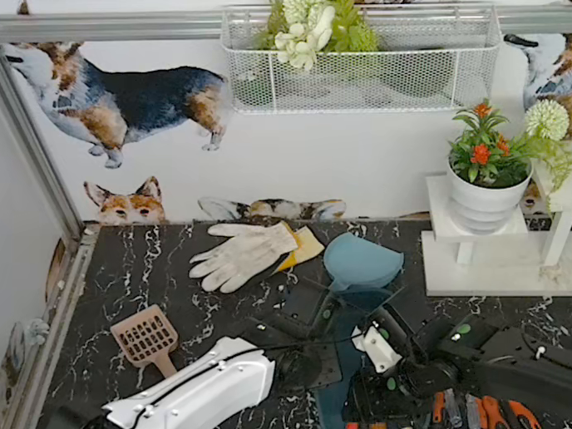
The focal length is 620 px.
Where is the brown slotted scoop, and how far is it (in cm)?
(149, 336), 107.2 cm
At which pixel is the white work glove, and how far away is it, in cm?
(246, 251), 117.0 cm
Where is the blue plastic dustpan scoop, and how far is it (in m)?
(351, 262), 1.178 m
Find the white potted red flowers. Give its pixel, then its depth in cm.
(487, 169), 88.8 cm
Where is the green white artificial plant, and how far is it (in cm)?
(308, 19), 81.1 cm
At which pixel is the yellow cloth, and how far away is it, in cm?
(307, 246), 118.6 cm
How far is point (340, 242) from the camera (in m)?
1.200
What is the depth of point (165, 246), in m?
1.204
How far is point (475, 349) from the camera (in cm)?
63.6
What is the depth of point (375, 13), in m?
0.942
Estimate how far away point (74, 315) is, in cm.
111.0
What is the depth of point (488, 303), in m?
1.115
